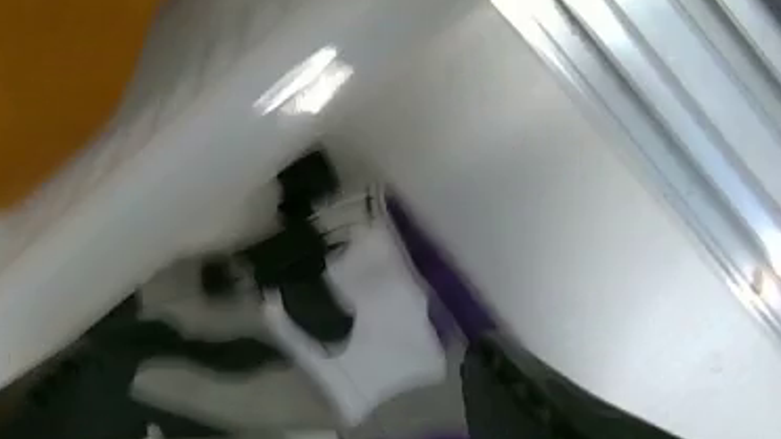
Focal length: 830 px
How long is a straight line from the fingertips to the waistband at pixel (x=320, y=345) (m)?
0.10 metres.
